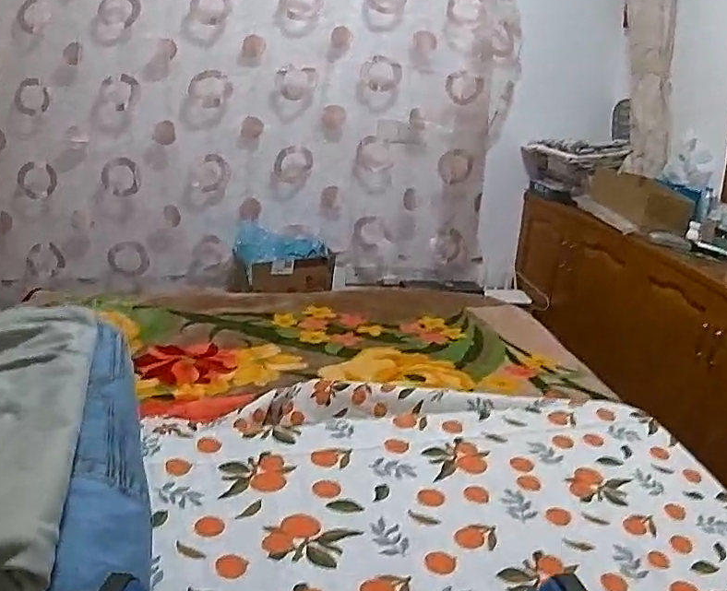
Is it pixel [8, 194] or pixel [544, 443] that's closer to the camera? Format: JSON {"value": "pixel [544, 443]"}
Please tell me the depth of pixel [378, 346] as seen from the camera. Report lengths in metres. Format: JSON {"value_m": 1.27}
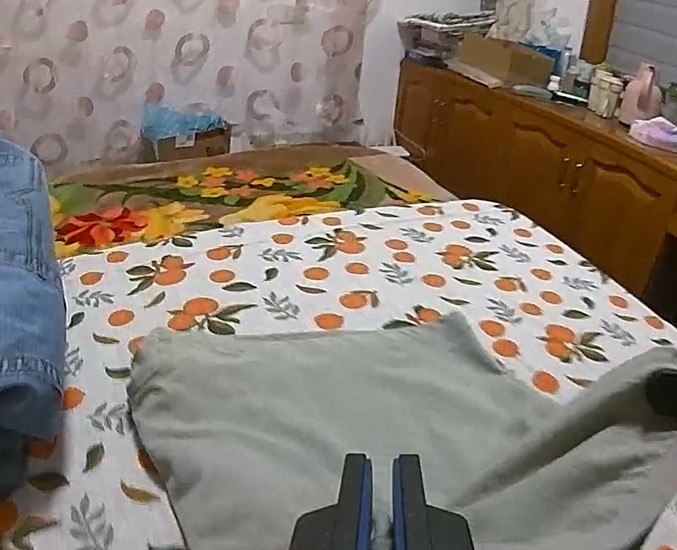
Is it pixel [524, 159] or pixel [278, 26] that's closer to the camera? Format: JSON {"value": "pixel [524, 159]"}
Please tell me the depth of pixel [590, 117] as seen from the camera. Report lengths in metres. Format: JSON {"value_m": 1.51}
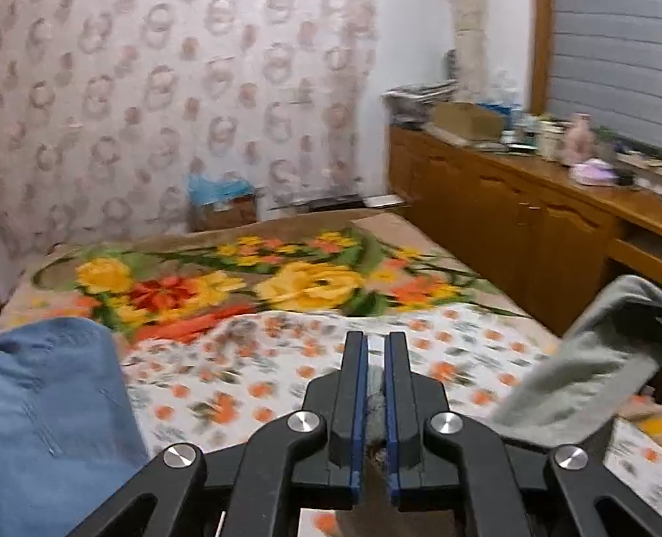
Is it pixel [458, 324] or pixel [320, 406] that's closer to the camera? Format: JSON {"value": "pixel [320, 406]"}
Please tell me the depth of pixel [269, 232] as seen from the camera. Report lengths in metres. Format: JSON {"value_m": 1.47}
